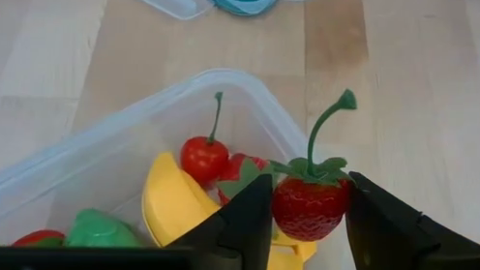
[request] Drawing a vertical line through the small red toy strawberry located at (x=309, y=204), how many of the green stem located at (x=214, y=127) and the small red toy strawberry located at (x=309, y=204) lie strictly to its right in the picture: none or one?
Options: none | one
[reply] none
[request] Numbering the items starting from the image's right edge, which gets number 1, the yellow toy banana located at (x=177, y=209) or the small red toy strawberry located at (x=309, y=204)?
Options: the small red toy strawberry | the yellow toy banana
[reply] the small red toy strawberry
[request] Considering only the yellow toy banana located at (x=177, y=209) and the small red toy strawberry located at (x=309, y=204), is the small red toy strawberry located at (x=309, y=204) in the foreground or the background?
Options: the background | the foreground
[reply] the foreground
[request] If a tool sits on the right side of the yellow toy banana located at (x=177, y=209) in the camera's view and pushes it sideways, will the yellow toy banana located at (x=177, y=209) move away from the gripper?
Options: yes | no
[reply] yes
